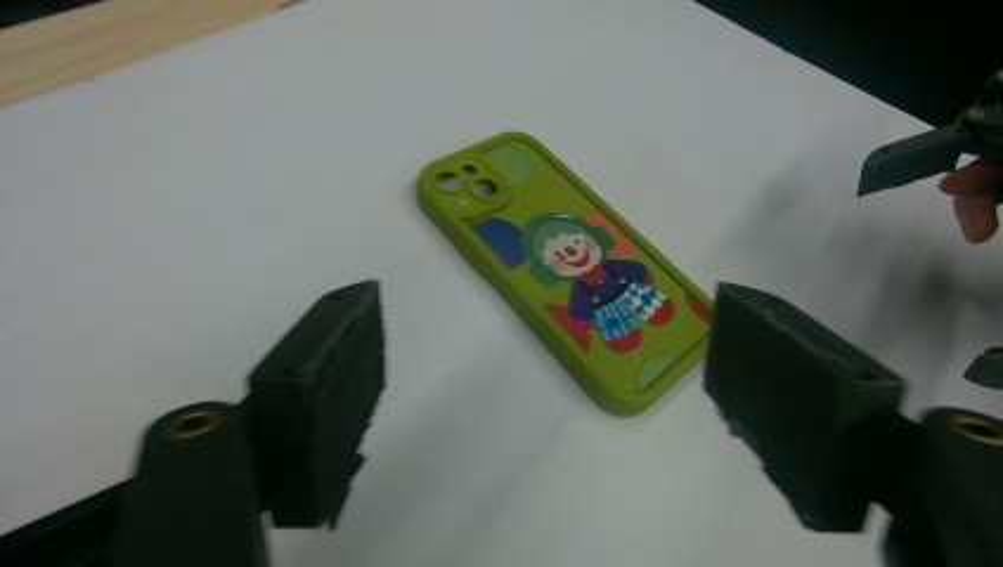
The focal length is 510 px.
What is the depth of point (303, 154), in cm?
25.2
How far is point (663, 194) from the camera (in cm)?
28.4
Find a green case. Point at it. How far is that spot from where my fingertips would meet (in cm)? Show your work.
Where the fingertips would meet: at (548, 313), depth ≈ 11.2 cm
Green case: at (557, 268), depth ≈ 22.7 cm
Ahead = object depth - fingertip depth = 22.7 - 11.2 = 11.5 cm
Right of the fingertips ≈ 1.5 cm
Down from the fingertips ≈ -1.3 cm
Total distance = sqrt(ahead^2 + right^2 + down^2) = sqrt(11.5^2 + 1.5^2 + (-1.3)^2) = 11.7 cm
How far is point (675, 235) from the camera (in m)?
0.268
